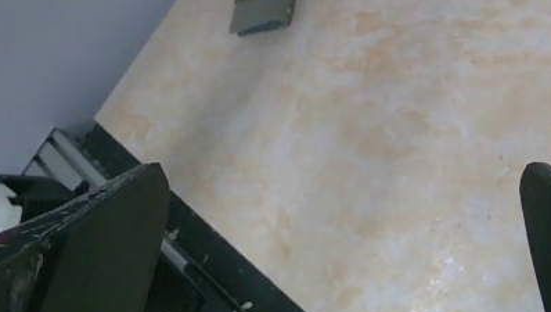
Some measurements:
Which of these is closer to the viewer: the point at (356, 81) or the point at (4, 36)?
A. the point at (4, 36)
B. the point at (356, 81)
B
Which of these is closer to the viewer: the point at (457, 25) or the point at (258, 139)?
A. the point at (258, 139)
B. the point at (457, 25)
B
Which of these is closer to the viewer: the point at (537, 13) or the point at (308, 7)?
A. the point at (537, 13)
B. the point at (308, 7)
A
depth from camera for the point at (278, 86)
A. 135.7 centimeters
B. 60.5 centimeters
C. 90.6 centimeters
B
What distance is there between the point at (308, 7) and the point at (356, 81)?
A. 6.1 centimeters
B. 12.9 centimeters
B
